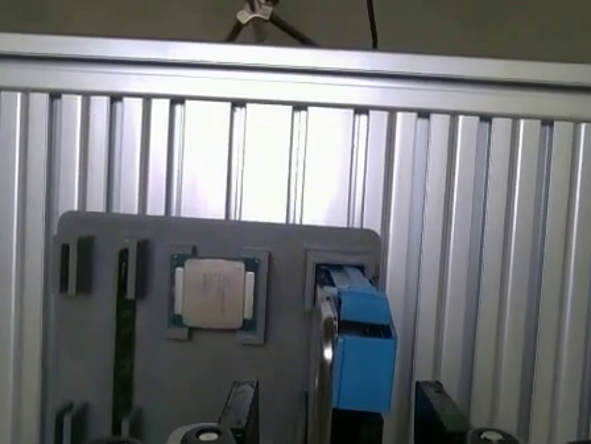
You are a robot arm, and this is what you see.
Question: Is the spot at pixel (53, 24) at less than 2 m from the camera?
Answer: yes

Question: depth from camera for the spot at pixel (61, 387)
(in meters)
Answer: 0.334 m

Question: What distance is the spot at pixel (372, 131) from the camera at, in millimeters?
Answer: 334 mm

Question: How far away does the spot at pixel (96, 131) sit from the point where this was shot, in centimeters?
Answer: 33.4 cm

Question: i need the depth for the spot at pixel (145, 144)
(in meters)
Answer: 0.336 m

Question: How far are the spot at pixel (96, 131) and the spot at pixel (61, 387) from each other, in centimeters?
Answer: 16.7 cm

